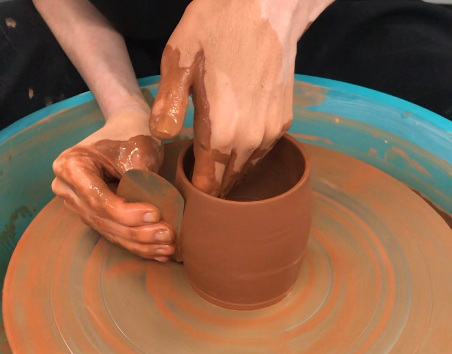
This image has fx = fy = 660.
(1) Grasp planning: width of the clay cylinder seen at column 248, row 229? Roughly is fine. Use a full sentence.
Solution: To fit around the clay cylinder seen at column 248, row 229, the fingers should spread 10 centimetres.
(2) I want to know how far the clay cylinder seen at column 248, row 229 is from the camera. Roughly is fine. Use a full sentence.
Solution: The camera is separated from the clay cylinder seen at column 248, row 229 by 45 centimetres.
